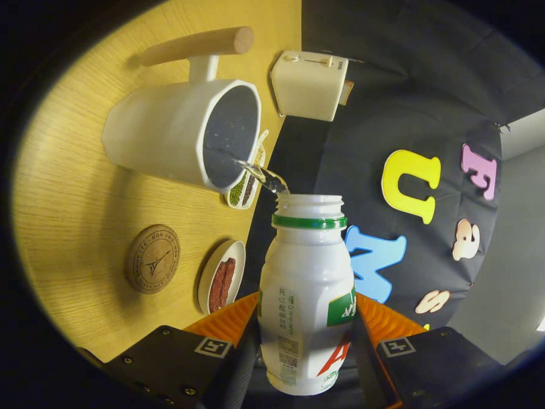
Estimate depth: the bottle at pixel 306,292.
A. 0.040 meters
B. 0.019 meters
C. 0.083 meters
-> C
For this image, determine the depth of the coaster at pixel 153,259.
A. 0.101 meters
B. 0.180 meters
-> B
Farther one, the spot at 199,202 or the cup at pixel 180,132?
A. the cup at pixel 180,132
B. the spot at 199,202
-> B
What's the distance to the spot at 155,215 from the camera position?
A. 0.375 meters
B. 0.186 meters
C. 0.754 meters
-> B
Estimate how far from the lens the spot at 202,244 is.
A. 0.214 meters
B. 0.434 meters
C. 0.305 meters
D. 0.618 meters
-> C
